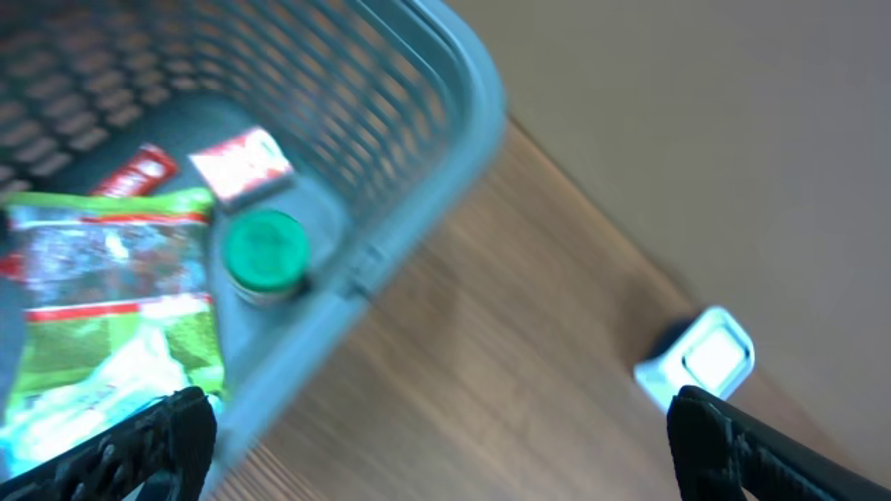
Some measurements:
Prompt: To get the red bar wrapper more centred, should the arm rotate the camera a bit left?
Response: Yes

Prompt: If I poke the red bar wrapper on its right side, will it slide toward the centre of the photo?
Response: No

